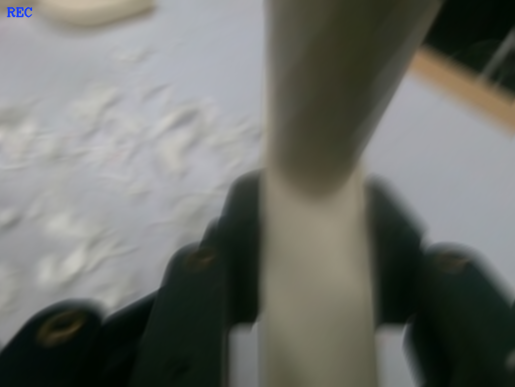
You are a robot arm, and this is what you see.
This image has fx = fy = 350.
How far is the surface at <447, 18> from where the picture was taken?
55.3 inches.

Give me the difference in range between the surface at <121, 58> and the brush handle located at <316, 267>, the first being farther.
10.0 inches.

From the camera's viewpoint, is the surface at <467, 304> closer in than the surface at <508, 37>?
Yes.

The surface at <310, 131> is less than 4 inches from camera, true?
Yes.

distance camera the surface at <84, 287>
8.2 inches.

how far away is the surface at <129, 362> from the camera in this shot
2.6 inches.

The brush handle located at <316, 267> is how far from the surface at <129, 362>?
1.7 inches.

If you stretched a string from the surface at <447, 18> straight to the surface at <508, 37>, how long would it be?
10.1 inches.

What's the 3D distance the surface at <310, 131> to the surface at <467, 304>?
1.9 inches.

